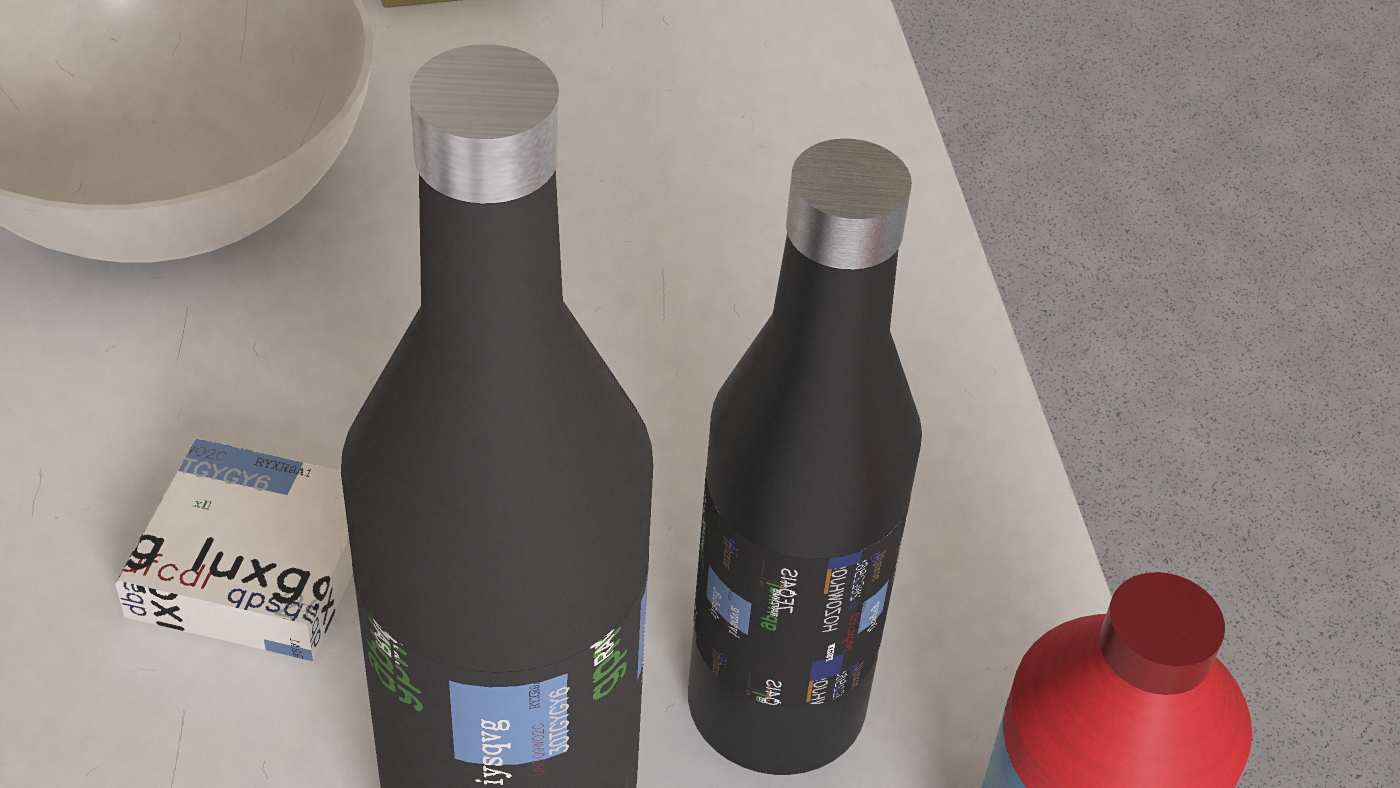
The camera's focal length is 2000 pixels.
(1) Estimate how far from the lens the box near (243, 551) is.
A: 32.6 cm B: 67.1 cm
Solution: B
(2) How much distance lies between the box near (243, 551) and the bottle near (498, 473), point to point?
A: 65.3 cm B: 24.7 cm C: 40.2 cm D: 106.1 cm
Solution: B
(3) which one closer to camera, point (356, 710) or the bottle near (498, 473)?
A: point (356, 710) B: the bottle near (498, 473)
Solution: B
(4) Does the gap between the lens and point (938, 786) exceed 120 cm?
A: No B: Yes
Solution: A
